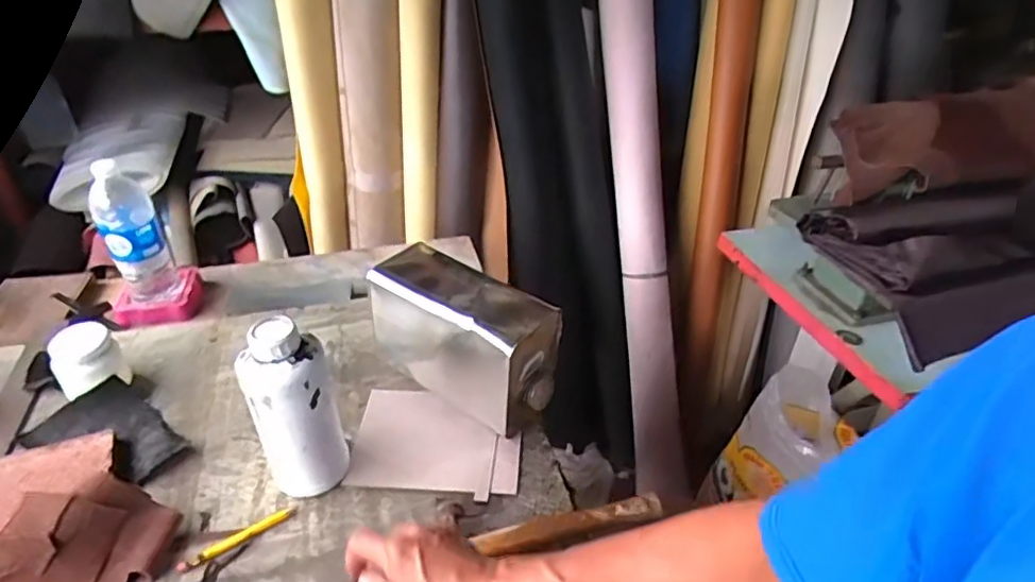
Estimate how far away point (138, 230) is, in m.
0.94
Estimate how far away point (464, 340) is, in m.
0.78
